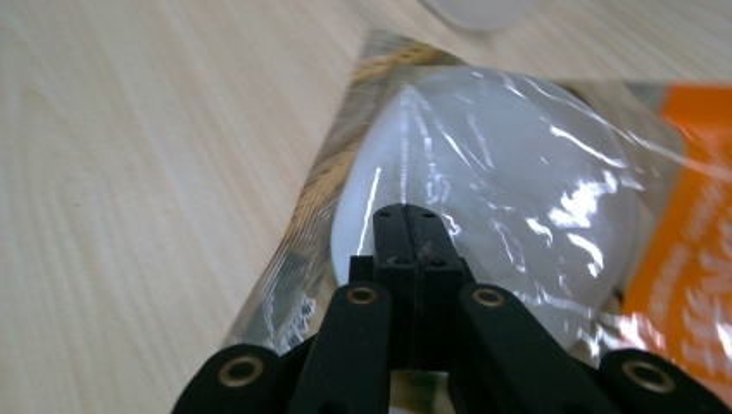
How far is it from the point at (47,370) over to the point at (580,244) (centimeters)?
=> About 18.4cm apart.
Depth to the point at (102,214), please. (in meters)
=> Its depth is about 0.148m.
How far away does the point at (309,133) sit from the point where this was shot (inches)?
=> Roughly 6.2in.
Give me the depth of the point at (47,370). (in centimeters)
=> About 13.0cm from the camera.
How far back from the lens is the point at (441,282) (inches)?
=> Looks like 2.9in.
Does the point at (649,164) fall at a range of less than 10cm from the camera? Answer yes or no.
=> No
